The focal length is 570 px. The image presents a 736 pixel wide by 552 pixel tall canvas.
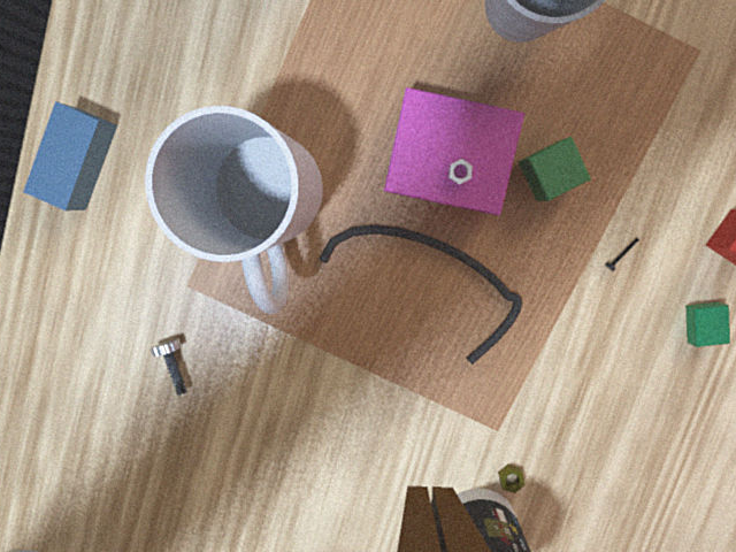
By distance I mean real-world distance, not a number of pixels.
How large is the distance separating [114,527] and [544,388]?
1.078 feet

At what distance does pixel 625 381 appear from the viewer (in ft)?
1.304

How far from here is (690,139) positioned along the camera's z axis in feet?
1.229

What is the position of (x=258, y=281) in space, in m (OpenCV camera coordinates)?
(-0.057, 0.003, 0.295)

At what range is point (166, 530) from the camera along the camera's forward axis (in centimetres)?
42.1

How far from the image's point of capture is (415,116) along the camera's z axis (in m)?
0.345

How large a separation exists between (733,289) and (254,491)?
362 mm

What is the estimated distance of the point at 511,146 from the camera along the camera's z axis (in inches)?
13.63

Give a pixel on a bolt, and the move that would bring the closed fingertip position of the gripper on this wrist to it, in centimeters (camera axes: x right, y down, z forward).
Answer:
[171, 362], offset (-14.5, 1.8, 28.4)

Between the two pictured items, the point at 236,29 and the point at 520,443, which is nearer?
the point at 236,29

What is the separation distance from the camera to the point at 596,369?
0.397 meters

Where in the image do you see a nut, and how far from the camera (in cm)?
[468, 171], 34.2 cm

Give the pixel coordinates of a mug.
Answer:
(234,193)

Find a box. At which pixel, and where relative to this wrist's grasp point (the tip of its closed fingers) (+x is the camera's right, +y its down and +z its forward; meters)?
(451,140), offset (0.039, -0.123, 0.239)

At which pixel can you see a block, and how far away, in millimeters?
(554, 169), 350 millimeters

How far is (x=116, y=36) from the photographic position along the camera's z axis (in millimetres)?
375

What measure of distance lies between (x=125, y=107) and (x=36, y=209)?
0.310ft

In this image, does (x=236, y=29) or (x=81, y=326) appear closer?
(x=236, y=29)

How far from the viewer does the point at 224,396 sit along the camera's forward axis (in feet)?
1.333

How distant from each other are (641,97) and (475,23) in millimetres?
118

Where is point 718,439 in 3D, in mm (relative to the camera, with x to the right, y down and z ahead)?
(246, 115, 401)
